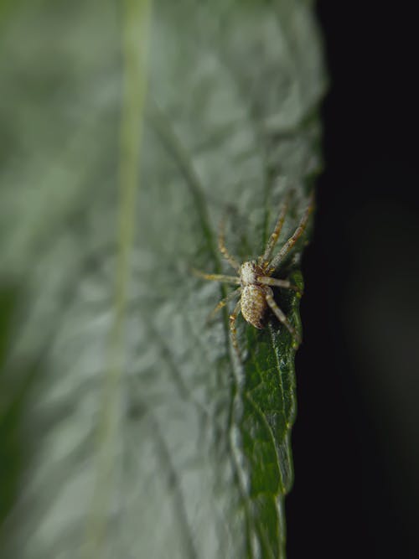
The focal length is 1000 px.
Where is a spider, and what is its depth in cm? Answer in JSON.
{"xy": [259, 277], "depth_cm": 8.7}
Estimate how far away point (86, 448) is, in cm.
6.8
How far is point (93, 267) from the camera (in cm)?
6.7
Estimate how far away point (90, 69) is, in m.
0.067
